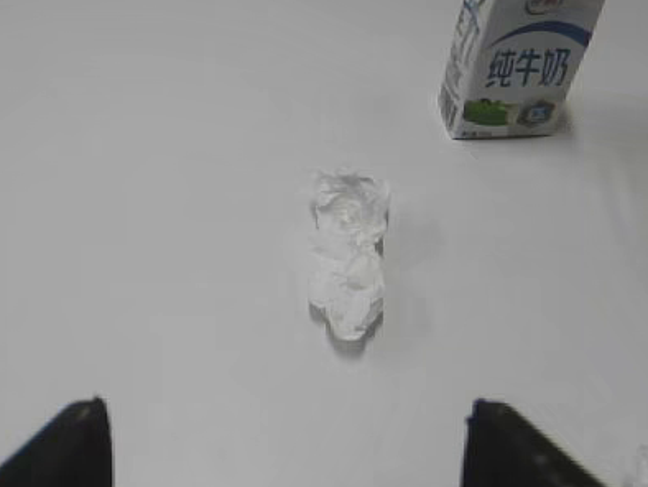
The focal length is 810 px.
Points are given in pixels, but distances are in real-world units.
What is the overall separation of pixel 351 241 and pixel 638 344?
14.5 centimetres

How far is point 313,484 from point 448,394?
0.251 ft

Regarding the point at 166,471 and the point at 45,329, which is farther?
the point at 45,329

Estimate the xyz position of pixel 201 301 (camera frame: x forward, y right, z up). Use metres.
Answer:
(0.394, -0.060, -0.029)

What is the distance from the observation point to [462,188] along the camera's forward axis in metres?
0.46

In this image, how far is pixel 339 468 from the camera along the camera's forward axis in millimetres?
345

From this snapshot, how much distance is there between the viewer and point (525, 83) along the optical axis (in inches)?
18.36

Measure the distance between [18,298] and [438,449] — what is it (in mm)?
209

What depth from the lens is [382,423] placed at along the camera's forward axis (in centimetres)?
36.0

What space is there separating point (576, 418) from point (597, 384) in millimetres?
23

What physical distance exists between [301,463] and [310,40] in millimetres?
302

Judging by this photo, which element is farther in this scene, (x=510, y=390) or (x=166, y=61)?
(x=166, y=61)

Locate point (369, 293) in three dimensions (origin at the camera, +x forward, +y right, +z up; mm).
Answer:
(383, 21, -24)

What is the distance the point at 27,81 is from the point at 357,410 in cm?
29.3

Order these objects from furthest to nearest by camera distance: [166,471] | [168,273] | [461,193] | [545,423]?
[461,193]
[168,273]
[545,423]
[166,471]

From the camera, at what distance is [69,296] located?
38.8cm

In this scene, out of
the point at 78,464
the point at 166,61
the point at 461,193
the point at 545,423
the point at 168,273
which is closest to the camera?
the point at 78,464

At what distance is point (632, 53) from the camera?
557 mm

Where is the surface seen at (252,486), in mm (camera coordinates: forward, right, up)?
(336, -30, -101)

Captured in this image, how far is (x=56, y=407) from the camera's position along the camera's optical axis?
350 millimetres

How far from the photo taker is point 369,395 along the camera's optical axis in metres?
0.37

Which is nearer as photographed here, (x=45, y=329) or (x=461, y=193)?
(x=45, y=329)

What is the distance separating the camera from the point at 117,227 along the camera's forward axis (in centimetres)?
42.0
